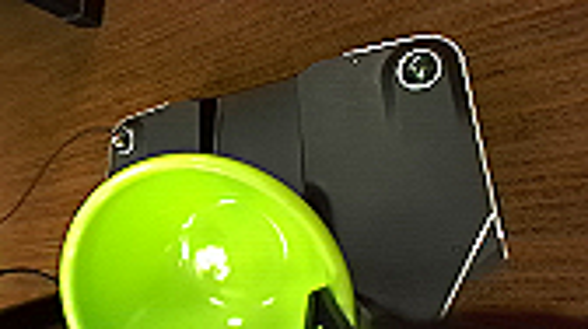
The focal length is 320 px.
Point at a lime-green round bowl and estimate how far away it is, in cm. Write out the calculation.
Pixel: (246, 243)
Edge pixels: (68, 241), (330, 241)
Apparent size = 330 - 68 = 262 px
Real size ≈ 11.5 cm
Depth = focal length · real size / apparent size = 320 · 11.5 / 262 = 14.0 cm
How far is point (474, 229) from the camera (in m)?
0.364
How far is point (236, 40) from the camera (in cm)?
71.9
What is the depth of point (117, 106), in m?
0.913
